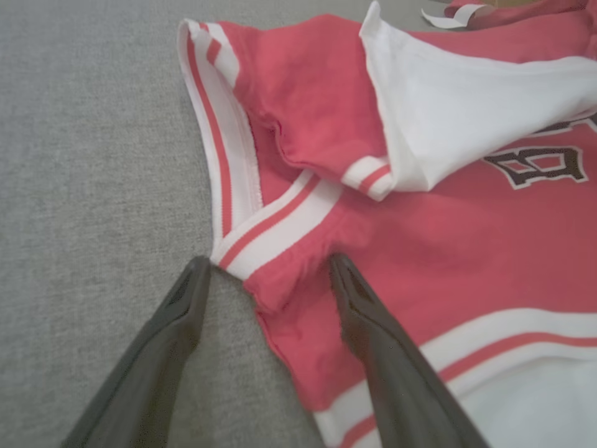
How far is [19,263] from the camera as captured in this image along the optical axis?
0.08 meters

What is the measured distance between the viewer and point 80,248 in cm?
9.0

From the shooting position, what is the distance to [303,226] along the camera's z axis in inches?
4.16

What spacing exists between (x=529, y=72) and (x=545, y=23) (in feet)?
0.25

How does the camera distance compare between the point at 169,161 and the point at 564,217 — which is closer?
the point at 169,161

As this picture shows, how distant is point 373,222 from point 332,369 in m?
0.05

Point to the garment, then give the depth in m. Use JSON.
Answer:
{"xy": [461, 261], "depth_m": 0.119}

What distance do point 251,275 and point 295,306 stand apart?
0.02m

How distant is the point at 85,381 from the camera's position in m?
0.07

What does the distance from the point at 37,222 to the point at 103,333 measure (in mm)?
46

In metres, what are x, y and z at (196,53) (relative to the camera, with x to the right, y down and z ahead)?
(-0.041, -0.069, 0.120)

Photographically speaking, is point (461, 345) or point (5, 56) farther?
point (5, 56)

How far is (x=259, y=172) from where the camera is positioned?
0.385 feet

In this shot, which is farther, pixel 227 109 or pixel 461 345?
pixel 227 109

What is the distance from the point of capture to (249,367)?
8.7cm

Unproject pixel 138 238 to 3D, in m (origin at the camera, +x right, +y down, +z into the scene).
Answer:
(-0.054, 0.005, 0.097)

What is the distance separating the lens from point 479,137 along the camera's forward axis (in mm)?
134

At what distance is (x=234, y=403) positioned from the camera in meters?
0.08
